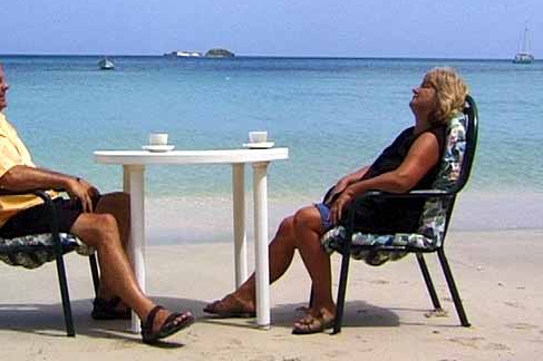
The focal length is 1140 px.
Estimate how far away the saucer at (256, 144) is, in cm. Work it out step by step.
Edges: (242, 144), (274, 144)
Real size ≈ 12.5 cm
Apparent size = 274 - 242 = 32 px
Depth = focal length · real size / apparent size = 1140 · 12.5 / 32 = 445.3 cm
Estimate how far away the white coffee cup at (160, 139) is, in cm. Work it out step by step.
Edges: (148, 138), (168, 138)
Real size ≈ 7.6 cm
Apparent size = 168 - 148 = 20 px
Depth = focal length · real size / apparent size = 1140 · 7.6 / 20 = 433.2 cm
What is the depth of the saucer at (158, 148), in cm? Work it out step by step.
Edges: (141, 148), (174, 148)
Real size ≈ 12.3 cm
Apparent size = 174 - 141 = 33 px
Depth = focal length · real size / apparent size = 1140 · 12.3 / 33 = 424.9 cm
